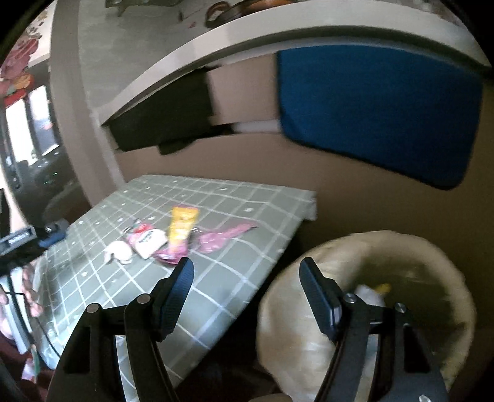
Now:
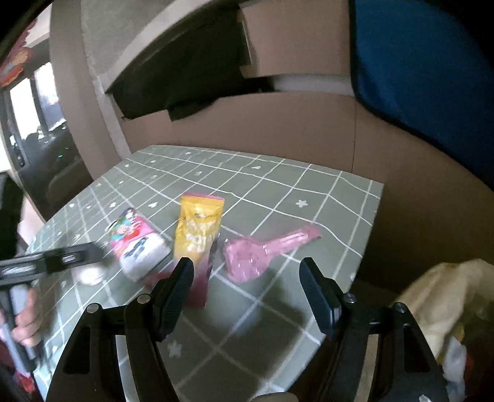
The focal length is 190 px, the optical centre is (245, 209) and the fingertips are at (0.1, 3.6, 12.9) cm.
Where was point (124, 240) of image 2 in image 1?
[136, 233]
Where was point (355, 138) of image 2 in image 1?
[289, 162]
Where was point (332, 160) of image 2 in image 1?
[276, 179]
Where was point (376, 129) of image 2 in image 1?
[302, 153]
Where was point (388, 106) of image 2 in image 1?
[305, 136]
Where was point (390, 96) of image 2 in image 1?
[306, 129]
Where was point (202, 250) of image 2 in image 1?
[184, 238]
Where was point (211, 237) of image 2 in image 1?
[191, 230]
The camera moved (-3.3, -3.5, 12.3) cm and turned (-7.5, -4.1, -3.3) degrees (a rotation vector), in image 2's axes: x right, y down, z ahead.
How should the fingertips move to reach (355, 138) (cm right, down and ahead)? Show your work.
In image 1: (289, 162)
Lens distortion: too large to triangulate
Estimated depth ≈ 21.3 cm
Right of the camera ≈ 14.9 cm
Down from the camera ≈ -9.6 cm
Offset = (right, down, depth) − fingertips = (14.9, -9.6, 21.3) − (0.1, 3.6, 12.9) = (14.8, -13.2, 8.4) cm
If I closed now, would that point be between the fingertips? no
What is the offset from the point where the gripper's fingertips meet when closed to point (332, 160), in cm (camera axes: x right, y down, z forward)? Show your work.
In image 1: (276, 179)
Lens distortion: too large to triangulate
Estimated depth ≈ 25.5 cm
Right of the camera ≈ 13.1 cm
Down from the camera ≈ -7.3 cm
Offset = (right, down, depth) − fingertips = (13.1, -7.3, 25.5) − (0.1, 3.6, 12.9) = (13.0, -10.9, 12.6) cm
If I closed now, would that point be between the fingertips? no
